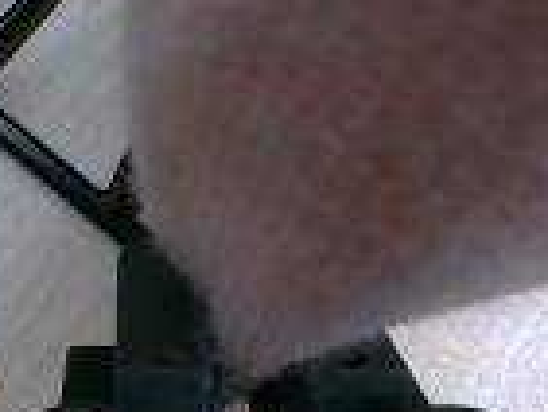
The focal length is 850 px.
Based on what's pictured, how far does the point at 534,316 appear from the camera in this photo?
0.139 metres

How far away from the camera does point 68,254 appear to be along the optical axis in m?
0.128

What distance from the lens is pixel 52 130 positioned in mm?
131

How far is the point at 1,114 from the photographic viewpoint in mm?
128

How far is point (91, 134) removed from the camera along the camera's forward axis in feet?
0.435

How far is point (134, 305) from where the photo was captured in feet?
0.286

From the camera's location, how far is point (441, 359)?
13.5 centimetres
